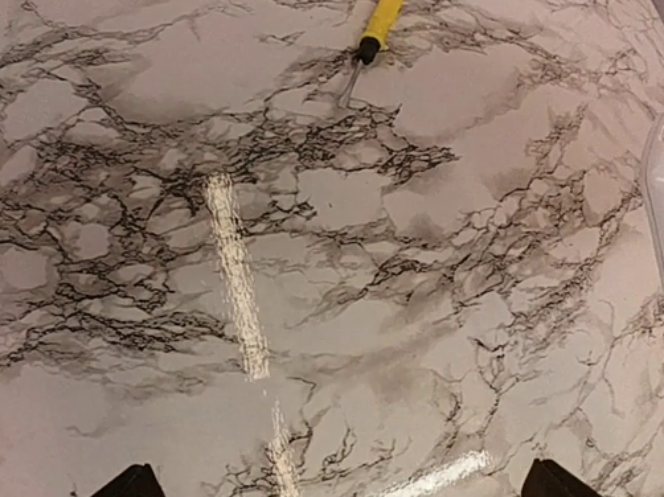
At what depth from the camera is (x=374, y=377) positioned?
0.266 metres

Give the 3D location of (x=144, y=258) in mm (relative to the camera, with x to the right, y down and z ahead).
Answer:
(-106, 5, 239)

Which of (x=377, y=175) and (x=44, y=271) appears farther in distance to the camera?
(x=377, y=175)

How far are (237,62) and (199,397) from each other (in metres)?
0.215

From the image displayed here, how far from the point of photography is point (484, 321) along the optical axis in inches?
11.74

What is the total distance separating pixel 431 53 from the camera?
33.7 cm

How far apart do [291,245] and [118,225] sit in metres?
0.104

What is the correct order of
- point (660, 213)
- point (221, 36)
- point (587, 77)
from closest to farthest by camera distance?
point (660, 213) < point (221, 36) < point (587, 77)

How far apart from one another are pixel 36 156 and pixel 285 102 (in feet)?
0.540

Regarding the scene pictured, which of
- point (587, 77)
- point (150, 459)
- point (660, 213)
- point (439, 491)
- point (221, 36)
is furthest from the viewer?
point (587, 77)

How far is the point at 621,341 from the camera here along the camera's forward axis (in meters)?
0.342

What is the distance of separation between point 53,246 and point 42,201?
29 mm

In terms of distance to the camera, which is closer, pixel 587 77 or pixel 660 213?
pixel 660 213

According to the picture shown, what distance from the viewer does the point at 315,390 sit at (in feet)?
0.831

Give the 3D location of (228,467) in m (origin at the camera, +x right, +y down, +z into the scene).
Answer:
(-0.059, 0.123, 0.228)

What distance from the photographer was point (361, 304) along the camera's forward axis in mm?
273

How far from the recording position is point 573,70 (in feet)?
1.314

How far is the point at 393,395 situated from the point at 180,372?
13.0cm

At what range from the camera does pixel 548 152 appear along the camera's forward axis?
1.168 ft

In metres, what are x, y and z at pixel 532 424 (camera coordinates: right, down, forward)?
(0.150, 0.132, 0.294)

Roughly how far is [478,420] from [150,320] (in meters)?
0.222

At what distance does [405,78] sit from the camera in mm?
322

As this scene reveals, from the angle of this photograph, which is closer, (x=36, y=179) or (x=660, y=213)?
(x=660, y=213)
